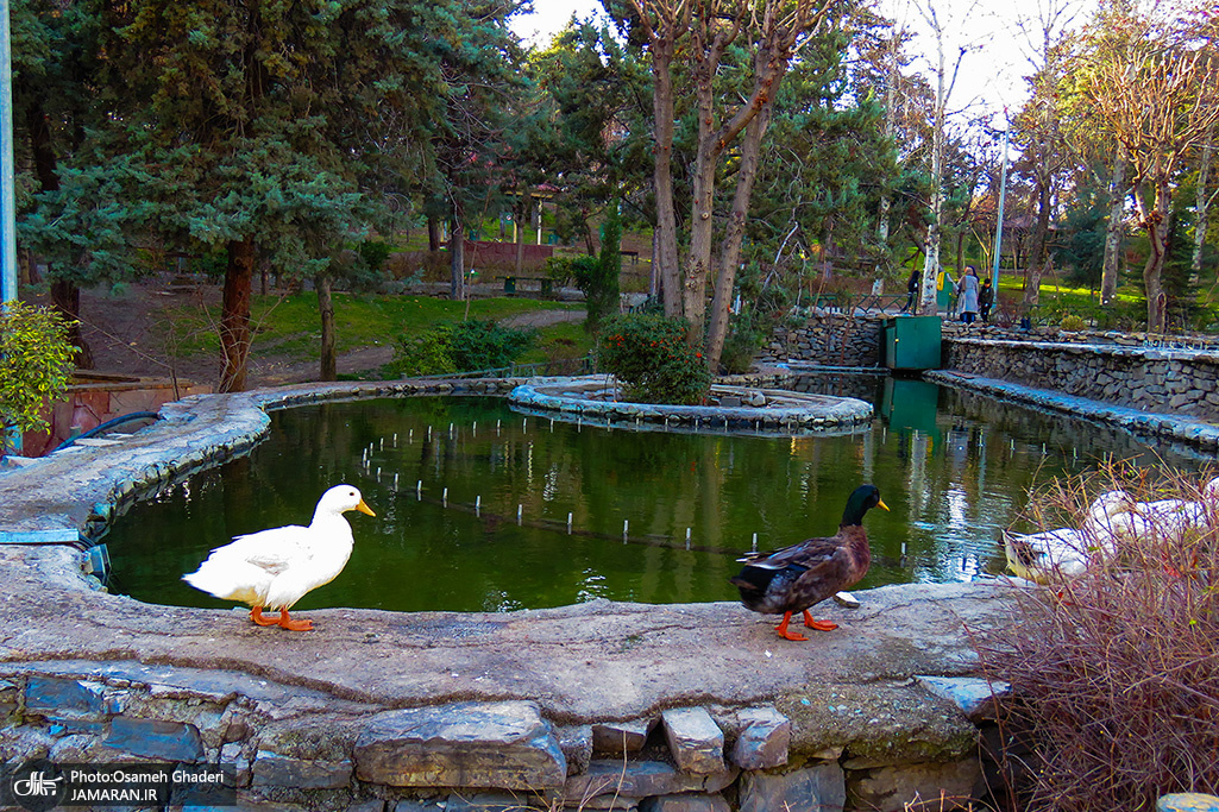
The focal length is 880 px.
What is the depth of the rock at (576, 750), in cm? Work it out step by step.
Edge pixels: (572, 725), (572, 775)
True size ≈ 19.6 cm
Size in the image = 775 - 725 = 50 px
Depth = focal length · true size / size in the image = 880 · 19.6 / 50 = 345.0 cm
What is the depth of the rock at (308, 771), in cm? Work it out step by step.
Edge pixels: (252, 767), (351, 774)
True size ≈ 38.0 cm
Size in the image = √((351 - 252)² + (774 - 767)²) = 99 px
Depth = focal length · true size / size in the image = 880 · 38.0 / 99 = 337.8 cm
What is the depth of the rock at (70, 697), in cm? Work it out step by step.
Edge pixels: (25, 693), (103, 697)
True size ≈ 33.1 cm
Size in the image = √((103 - 25)² + (697 - 693)²) = 78 px
Depth = focal length · true size / size in the image = 880 · 33.1 / 78 = 373.4 cm
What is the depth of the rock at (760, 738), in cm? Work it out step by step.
Edge pixels: (760, 707), (760, 769)
True size ≈ 24.8 cm
Size in the image = 769 - 707 = 62 px
Depth = focal length · true size / size in the image = 880 · 24.8 / 62 = 352.0 cm
